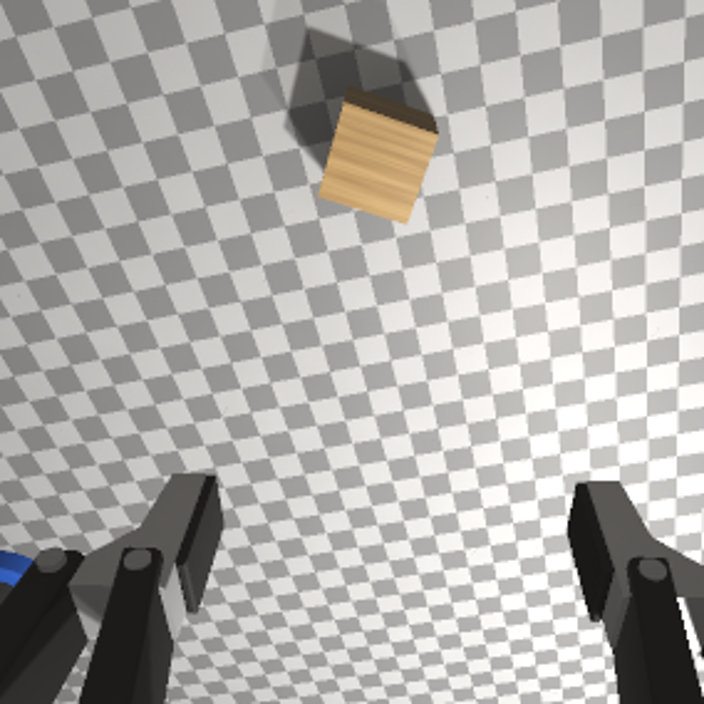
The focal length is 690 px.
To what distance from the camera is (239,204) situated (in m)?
0.407

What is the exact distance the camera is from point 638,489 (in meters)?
0.505

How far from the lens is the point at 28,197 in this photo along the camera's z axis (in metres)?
0.411

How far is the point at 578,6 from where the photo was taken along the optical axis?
34.6 cm

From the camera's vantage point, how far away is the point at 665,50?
0.353 metres

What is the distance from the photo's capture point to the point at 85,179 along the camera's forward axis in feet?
1.326

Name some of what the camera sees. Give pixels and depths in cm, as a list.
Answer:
- block [378, 154]: 34.5 cm
